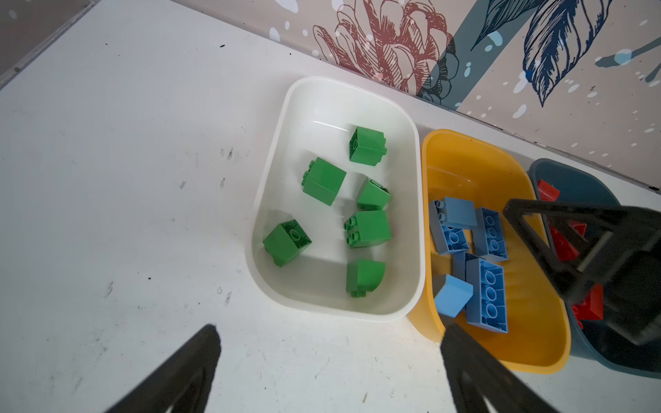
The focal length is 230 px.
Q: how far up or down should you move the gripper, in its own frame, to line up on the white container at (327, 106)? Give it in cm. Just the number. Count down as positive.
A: -5.4
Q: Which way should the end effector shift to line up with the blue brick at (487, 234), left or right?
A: right
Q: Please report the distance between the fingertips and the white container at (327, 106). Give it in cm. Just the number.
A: 27.4
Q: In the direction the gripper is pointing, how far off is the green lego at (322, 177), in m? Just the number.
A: 0.185
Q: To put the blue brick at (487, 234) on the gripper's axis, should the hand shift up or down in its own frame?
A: down
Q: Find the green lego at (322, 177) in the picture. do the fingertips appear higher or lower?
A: lower
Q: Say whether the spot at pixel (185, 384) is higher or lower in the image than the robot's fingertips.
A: lower
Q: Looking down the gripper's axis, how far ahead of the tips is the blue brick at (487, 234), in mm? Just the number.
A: 193
